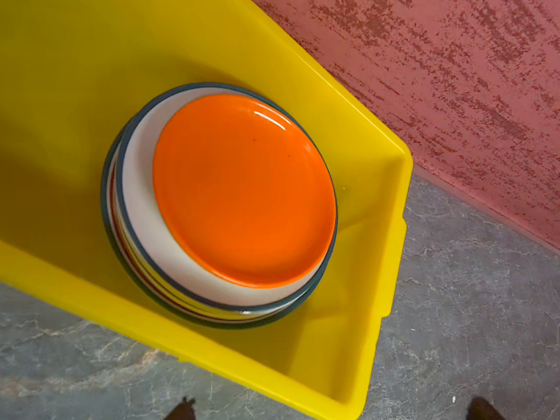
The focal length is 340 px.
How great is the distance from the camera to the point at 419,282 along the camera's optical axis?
418 millimetres

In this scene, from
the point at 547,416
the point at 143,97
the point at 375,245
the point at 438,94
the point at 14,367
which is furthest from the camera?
the point at 547,416

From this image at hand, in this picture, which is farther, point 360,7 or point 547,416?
point 547,416

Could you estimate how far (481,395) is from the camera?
0.405 metres

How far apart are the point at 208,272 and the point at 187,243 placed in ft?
0.075

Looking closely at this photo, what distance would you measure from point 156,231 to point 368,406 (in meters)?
0.259

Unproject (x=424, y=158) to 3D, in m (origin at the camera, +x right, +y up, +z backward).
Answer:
(0.225, 0.074, -0.502)

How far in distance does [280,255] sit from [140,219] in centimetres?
10.0

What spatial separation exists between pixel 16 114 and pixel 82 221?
0.274ft

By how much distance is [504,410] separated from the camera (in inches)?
16.41

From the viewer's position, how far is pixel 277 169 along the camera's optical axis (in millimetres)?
298

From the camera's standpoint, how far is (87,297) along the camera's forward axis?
0.173 meters

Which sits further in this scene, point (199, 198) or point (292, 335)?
point (292, 335)

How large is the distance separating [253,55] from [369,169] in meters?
0.154

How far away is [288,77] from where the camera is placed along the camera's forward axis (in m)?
0.316

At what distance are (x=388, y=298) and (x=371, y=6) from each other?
26.1 centimetres

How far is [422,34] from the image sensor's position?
1.105 ft

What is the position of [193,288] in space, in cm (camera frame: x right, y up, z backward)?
(-5.7, -5.0, -24.1)

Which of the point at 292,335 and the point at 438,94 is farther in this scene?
the point at 438,94

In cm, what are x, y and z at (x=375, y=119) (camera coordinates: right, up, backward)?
(9.3, 8.1, -31.8)

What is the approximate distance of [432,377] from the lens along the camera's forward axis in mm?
377

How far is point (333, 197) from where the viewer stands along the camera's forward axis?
308 mm

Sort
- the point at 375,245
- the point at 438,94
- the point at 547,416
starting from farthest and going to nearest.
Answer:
the point at 547,416 → the point at 438,94 → the point at 375,245
